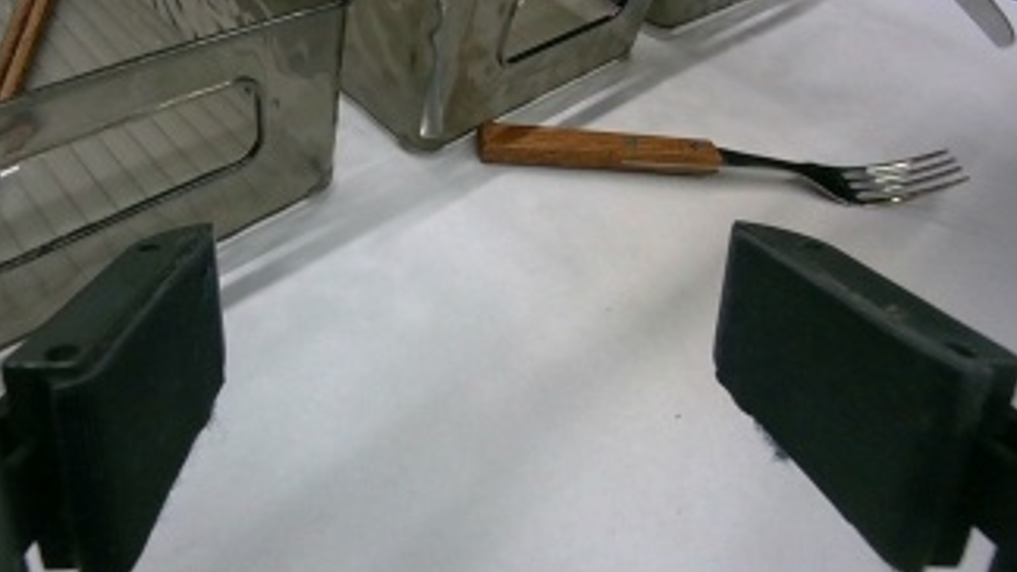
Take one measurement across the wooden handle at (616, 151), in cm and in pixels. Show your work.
Real span: about 9.9 cm
Endpoints: (477, 141), (718, 159)
Span in pixels = sqrt((718 - 477)^2 + (159 - 141)^2) = 242 px
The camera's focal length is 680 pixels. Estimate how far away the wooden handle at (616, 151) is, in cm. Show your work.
Distance from the camera = focal length * real span / span in pixels = 680 * 9.9 / 242 = 27.8 cm
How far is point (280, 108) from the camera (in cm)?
20.2
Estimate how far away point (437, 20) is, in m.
0.222
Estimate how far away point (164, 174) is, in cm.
23.8
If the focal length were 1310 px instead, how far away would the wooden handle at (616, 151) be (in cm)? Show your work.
Distance from the camera = focal length * real span / span in pixels = 1310 * 9.9 / 242 = 53.6 cm
